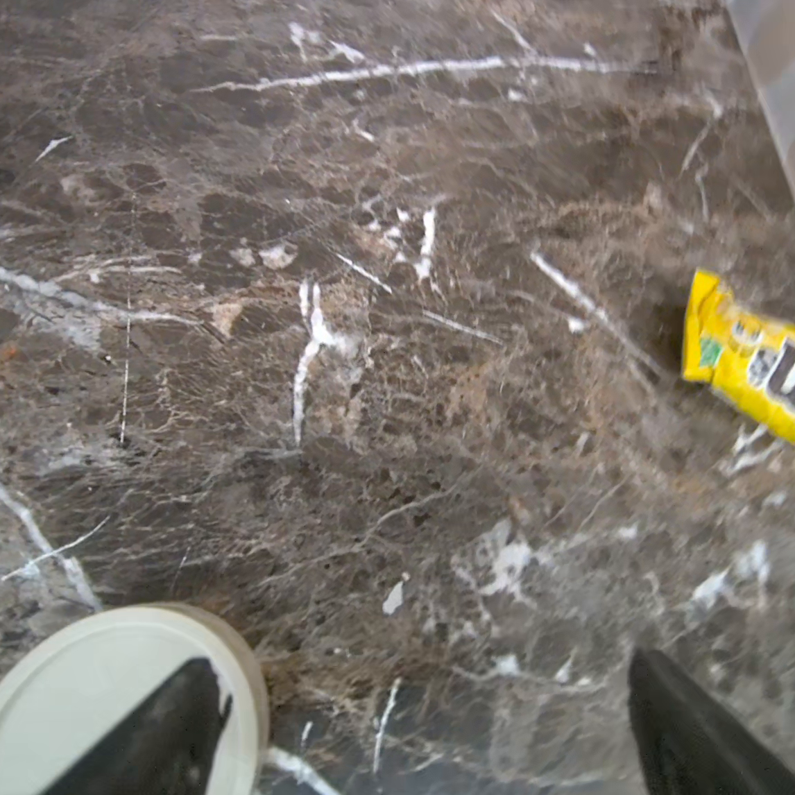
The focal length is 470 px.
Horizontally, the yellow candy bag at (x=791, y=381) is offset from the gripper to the right.
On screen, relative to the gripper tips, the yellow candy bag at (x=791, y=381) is higher.
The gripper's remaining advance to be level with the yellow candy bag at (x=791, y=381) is 13 centimetres.
